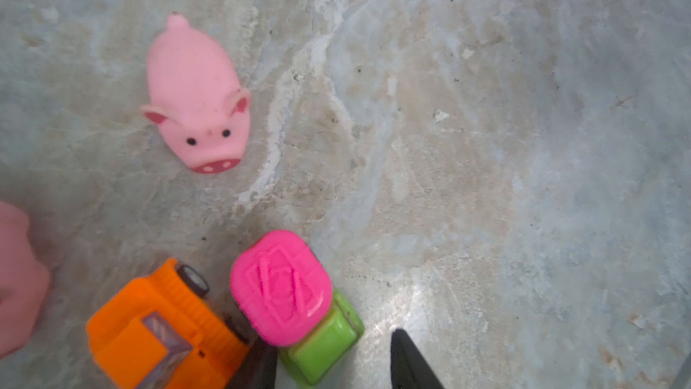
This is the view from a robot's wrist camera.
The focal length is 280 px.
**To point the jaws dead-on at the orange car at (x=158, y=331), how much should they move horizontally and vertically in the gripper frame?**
Left 45 millimeters, up 23 millimeters.

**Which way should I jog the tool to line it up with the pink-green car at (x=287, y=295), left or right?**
Left.

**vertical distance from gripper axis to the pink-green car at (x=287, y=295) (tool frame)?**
Up 26 millimeters.

